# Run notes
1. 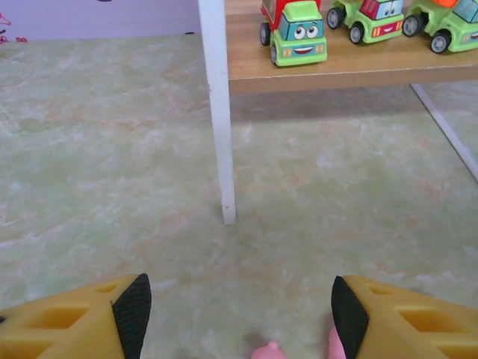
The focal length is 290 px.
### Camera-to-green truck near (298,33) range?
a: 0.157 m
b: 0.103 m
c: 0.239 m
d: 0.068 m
a

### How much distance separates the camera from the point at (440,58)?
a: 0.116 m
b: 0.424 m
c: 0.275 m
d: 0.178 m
d

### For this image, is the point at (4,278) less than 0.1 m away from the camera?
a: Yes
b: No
b

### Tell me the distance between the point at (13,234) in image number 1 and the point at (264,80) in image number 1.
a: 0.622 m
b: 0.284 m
b

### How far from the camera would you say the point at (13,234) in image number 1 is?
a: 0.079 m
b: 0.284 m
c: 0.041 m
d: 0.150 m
b

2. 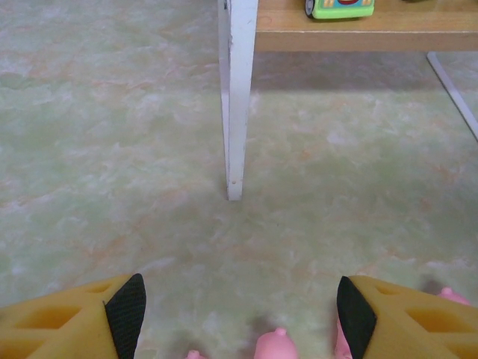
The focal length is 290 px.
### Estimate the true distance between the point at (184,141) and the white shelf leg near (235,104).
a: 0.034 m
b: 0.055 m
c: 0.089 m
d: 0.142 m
d

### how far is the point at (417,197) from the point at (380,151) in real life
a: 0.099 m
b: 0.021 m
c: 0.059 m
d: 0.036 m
c

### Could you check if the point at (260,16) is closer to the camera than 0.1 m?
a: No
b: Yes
a

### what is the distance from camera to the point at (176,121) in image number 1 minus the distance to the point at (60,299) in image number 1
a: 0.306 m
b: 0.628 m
a

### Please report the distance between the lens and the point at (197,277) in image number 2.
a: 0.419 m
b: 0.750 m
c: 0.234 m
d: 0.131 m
c

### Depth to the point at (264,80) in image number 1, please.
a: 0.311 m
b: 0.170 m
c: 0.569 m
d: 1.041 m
b

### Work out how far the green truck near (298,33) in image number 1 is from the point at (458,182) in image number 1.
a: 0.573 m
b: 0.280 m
b

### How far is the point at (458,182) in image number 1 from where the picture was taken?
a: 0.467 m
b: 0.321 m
b

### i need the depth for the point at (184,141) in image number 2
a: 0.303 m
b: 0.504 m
a

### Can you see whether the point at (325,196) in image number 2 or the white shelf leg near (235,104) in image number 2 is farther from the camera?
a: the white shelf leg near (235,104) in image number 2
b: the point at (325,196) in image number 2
b

